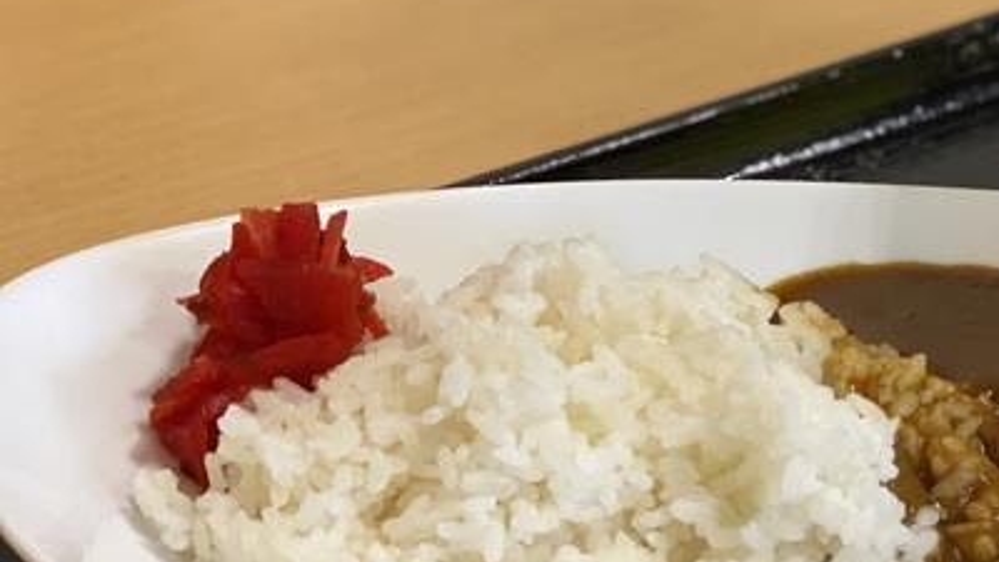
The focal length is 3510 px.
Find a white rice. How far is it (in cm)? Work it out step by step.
Location: (555, 495)
Edges: (143, 510), (930, 510)
Size in pixels = 930 - 143 = 787 px
Physical size: about 12.2 cm
Depth = focal length * physical size / size in pixels = 3510 * 12.2 / 787 = 54.4 cm
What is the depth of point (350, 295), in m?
0.577
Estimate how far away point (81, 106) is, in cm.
76.0
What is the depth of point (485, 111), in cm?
75.8
